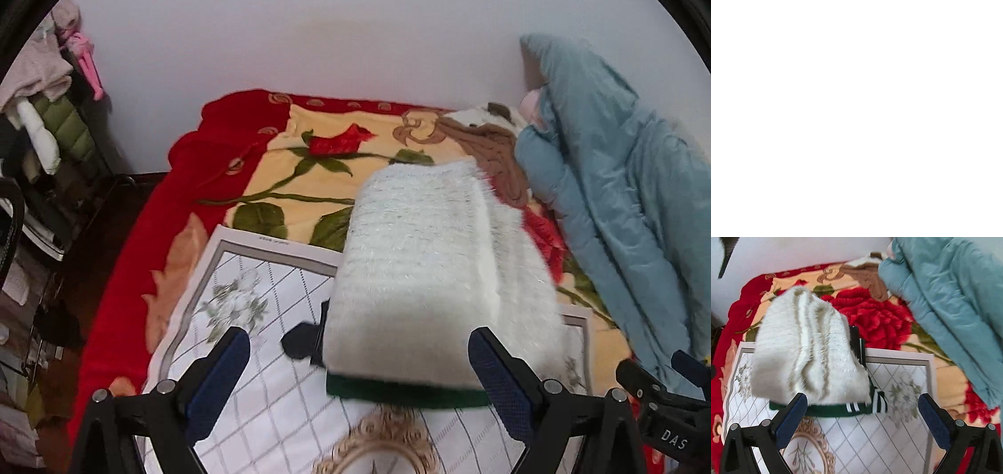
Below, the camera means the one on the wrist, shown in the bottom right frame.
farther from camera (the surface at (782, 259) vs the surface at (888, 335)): surface at (782, 259)
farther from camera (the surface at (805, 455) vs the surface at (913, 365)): surface at (913, 365)
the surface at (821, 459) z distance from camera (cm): 36
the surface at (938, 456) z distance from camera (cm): 34
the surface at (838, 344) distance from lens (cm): 32
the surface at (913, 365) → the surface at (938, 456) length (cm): 42
